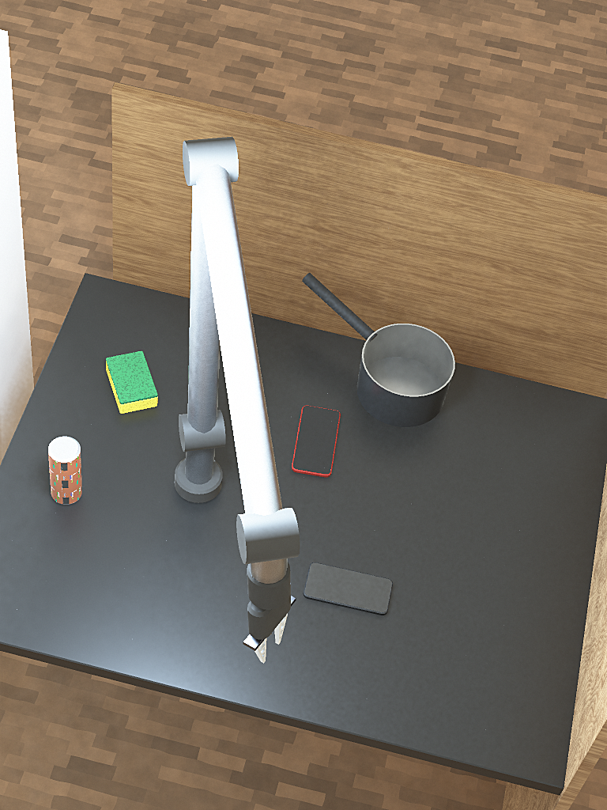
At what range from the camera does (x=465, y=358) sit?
316.4 cm

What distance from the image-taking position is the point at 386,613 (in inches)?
98.88

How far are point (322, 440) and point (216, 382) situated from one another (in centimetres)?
35.8

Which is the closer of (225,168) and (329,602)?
(225,168)

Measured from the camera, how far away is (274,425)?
2.731 m

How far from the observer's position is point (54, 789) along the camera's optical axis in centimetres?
296.2

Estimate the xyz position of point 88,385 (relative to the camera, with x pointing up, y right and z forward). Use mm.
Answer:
(35, -391, 2744)

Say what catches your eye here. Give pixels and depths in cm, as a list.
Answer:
- phone (316,441): 270.7 cm

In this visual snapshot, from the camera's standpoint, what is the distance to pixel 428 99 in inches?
169.24

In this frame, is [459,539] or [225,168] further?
[459,539]

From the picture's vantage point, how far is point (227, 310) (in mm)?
2000

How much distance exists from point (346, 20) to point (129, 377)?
211.3cm

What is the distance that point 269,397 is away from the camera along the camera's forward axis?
2.767m

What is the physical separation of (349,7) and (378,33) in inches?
5.48

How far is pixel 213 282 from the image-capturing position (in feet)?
6.658

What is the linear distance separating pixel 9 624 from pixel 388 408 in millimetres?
771

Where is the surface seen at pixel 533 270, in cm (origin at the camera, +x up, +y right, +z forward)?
(26.0, 44.4, 292.0)

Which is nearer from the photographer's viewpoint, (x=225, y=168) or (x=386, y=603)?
(x=225, y=168)
